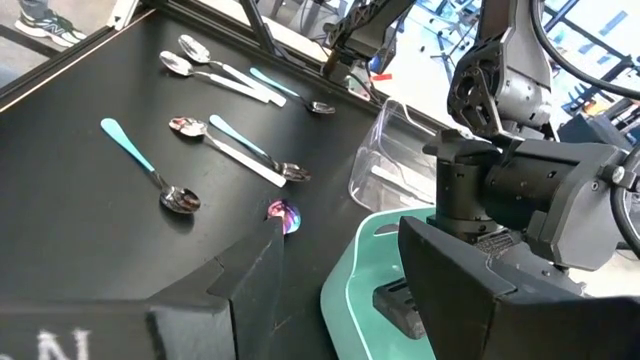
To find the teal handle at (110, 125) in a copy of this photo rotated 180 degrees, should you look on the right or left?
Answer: right
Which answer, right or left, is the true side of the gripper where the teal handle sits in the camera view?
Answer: left
